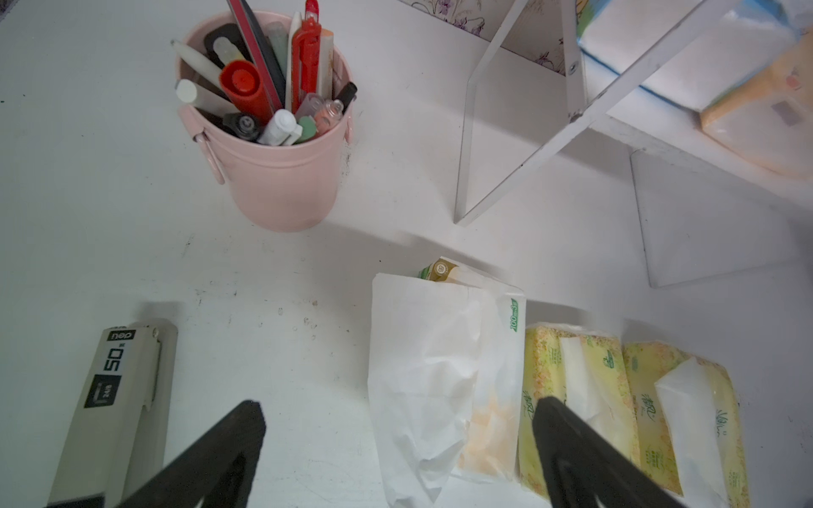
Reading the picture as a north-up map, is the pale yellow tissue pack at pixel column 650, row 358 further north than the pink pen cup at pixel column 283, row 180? no
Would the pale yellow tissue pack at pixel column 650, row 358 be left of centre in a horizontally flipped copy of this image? yes
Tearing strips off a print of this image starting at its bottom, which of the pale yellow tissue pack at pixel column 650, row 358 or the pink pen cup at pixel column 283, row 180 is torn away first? the pale yellow tissue pack
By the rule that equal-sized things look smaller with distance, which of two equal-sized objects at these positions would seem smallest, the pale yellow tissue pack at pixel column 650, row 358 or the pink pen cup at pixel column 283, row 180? the pale yellow tissue pack
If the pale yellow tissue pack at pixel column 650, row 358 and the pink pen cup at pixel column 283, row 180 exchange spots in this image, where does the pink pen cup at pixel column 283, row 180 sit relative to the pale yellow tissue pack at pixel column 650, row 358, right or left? right
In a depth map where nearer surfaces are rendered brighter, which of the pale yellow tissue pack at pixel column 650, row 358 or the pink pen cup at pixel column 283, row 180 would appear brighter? the pink pen cup
